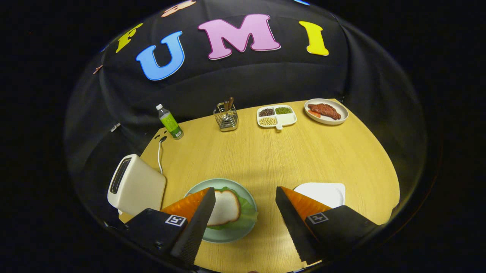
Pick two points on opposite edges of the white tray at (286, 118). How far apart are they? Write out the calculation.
True size ≈ 16.1 cm
Edge pixels: (256, 119), (296, 115)
Apparent size = √((296 - 256)² + (119 - 115)²) = 40 px
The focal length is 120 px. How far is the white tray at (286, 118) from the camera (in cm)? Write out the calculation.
Depth = focal length × true size / apparent size = 120 × 16.1 / 40 = 48.3 cm
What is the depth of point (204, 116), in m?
0.690
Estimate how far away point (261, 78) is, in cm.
55.3
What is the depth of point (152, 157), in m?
0.492
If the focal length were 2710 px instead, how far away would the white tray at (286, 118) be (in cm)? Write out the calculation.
Depth = focal length × true size / apparent size = 2710 × 16.1 / 40 = 1090.8 cm
